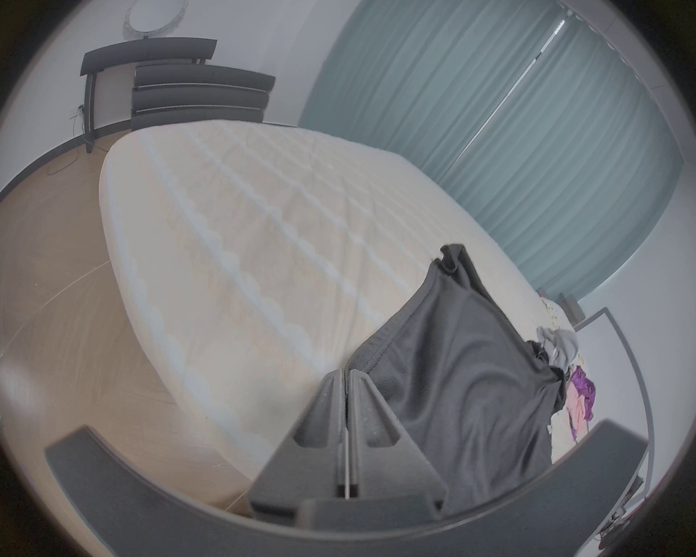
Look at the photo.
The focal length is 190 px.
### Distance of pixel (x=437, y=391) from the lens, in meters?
0.151

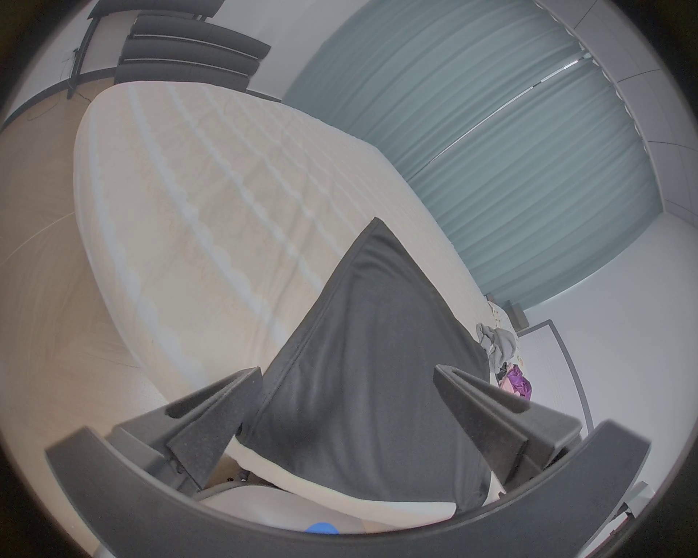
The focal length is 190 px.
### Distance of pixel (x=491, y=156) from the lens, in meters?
1.078

